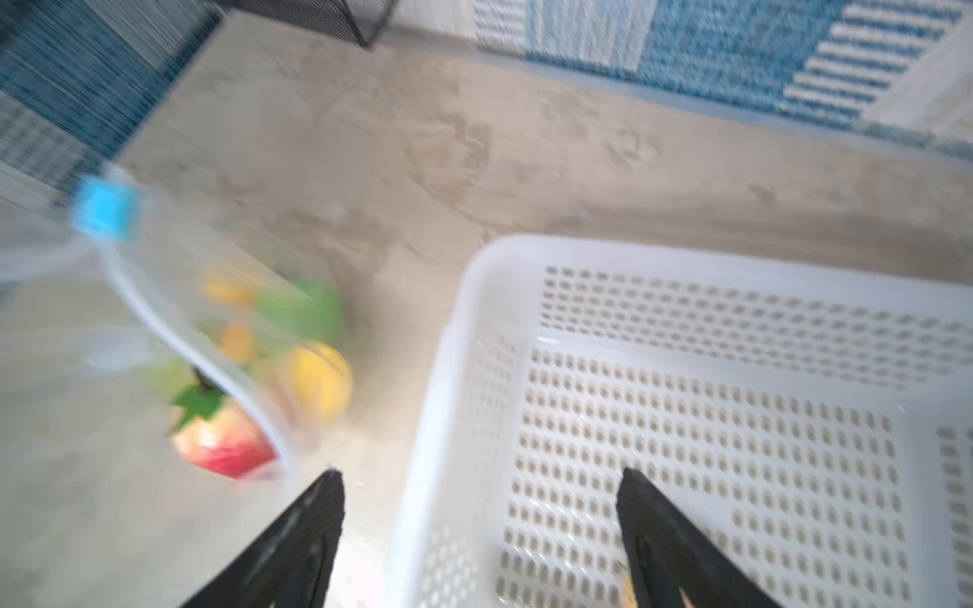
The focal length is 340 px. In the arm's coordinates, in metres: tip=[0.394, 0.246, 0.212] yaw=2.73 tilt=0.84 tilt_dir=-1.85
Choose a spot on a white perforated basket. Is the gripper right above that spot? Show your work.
White perforated basket: pixel (775, 385)
Spot straight below the gripper: (512, 457)
Error right in the image ≈ 0.200 m
Error up in the image ≈ 0.046 m
Image right, in the arm's axes = (cos(yaw), sin(yaw)) = (cos(2.73), sin(2.73)) = (-0.916, 0.400)
Image up, in the arm's axes = (-sin(yaw), cos(yaw)) = (-0.400, -0.916)
Move = error right × image right + error up × image up = 0.200 × (-0.916, 0.400) + 0.046 × (-0.400, -0.916) = (-0.202, 0.038) m
New position = tip + move = (0.394, 0.246) + (-0.202, 0.038) = (0.192, 0.284) m
Distance to move = √((-0.202)² + 0.038²) = 0.206 m
Lined up (within 0.02 m)? 0.206 ≥ 0.02, so no
